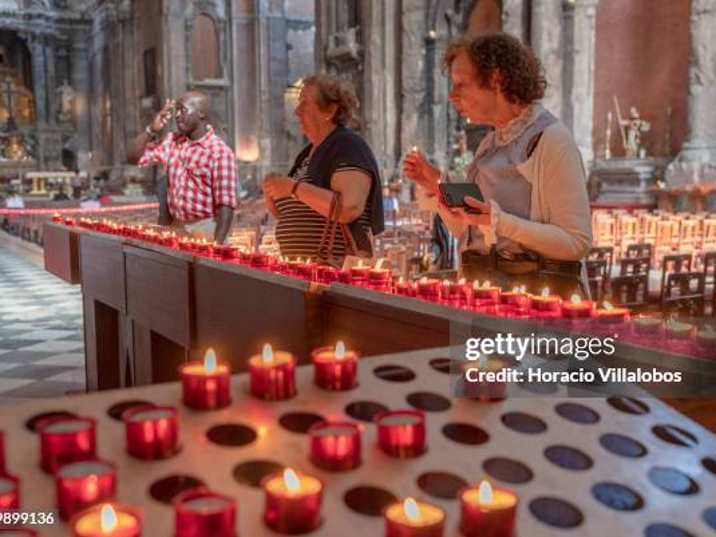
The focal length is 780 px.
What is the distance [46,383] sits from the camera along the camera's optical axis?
5.84m

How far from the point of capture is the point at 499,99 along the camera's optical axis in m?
2.66

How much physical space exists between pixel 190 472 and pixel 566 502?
20.9 inches

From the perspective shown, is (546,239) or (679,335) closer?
(679,335)

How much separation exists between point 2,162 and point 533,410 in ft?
142

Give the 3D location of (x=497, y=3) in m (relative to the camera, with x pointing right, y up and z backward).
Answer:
(3.52, 6.70, -19.70)

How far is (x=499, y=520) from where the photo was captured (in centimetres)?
97

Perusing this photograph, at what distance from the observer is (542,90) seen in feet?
8.69

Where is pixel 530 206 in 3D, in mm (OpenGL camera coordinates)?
(588, 210, -2649)

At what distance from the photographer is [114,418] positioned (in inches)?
49.0

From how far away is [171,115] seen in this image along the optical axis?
5465 millimetres

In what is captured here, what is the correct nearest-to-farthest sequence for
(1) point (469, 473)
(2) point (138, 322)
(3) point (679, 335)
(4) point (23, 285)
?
(1) point (469, 473) < (3) point (679, 335) < (2) point (138, 322) < (4) point (23, 285)

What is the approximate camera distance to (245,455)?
1156 mm

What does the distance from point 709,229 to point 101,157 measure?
124 feet

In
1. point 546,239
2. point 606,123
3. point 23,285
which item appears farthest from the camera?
point 606,123

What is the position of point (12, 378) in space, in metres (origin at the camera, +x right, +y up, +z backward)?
(-2.63, -0.84, -6.02)

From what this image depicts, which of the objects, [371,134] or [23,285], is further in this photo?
[371,134]

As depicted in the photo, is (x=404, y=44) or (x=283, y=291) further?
(x=404, y=44)

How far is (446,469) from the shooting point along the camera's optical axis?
1.15 metres

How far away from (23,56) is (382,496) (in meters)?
51.0

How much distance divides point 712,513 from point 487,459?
0.32 meters

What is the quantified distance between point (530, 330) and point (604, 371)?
23 centimetres

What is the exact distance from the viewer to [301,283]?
2468mm
